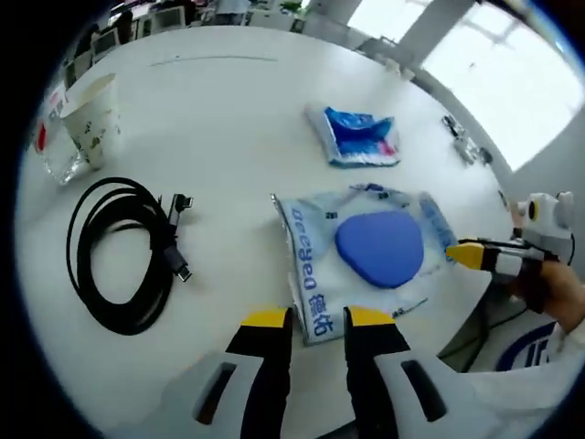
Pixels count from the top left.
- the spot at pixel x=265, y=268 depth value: 13 cm.
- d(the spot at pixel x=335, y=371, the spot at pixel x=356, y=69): 74 cm.
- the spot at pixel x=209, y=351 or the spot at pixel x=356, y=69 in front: The spot at pixel x=209, y=351.
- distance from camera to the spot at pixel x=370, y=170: 23 cm.
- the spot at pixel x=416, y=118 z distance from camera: 45 cm.
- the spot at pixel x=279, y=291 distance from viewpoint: 13 cm.
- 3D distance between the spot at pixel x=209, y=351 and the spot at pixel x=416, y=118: 65 cm.
